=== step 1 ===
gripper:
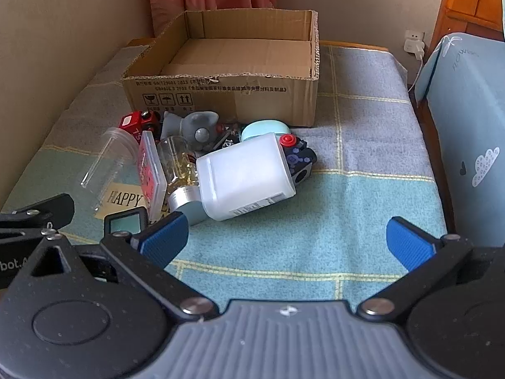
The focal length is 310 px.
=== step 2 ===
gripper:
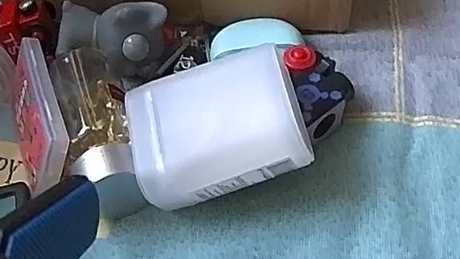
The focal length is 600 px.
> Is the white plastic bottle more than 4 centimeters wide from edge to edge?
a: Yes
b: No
a
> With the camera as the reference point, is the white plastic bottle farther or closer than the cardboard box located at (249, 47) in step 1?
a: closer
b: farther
a
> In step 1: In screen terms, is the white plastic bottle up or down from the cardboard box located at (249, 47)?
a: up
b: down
b
